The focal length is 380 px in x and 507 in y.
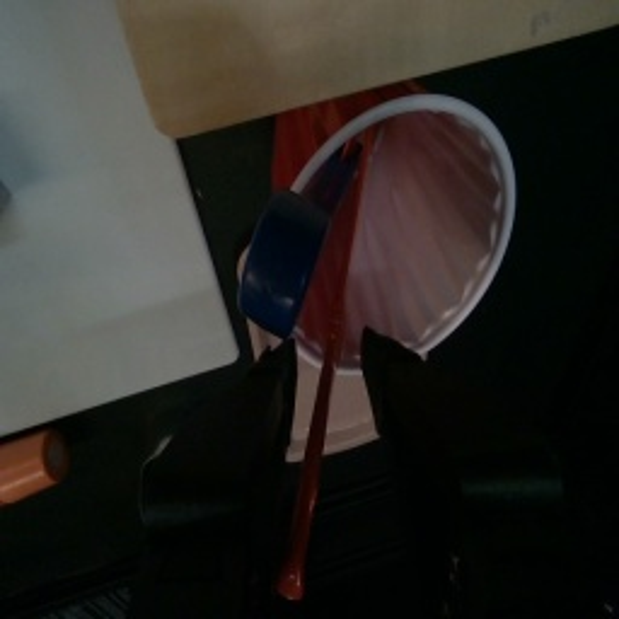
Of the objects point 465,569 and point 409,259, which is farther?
point 409,259

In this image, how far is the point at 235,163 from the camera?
221 millimetres

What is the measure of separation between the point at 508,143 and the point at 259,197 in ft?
0.554

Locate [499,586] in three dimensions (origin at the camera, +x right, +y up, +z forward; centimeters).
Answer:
(3.2, -3.5, 6.4)

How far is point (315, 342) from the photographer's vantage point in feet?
0.553

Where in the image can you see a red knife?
[322,388]

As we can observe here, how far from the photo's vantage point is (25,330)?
9.77 inches

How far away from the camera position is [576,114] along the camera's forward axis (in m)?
0.252

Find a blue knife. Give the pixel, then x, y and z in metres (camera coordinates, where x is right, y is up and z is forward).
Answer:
(286,255), at (-0.005, 0.009, 0.078)

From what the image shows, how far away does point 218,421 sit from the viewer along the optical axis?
87 mm

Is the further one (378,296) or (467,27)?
(378,296)

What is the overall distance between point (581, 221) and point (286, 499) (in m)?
0.352

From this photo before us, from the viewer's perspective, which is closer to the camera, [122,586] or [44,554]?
[44,554]

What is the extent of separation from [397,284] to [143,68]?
138 millimetres

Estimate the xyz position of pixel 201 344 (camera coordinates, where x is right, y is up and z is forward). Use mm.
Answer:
(-84, -20, 287)

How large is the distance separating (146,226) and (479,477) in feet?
0.706

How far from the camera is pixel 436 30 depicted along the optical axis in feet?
0.345

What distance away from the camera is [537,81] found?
23.3 centimetres

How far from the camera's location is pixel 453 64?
11.1 cm
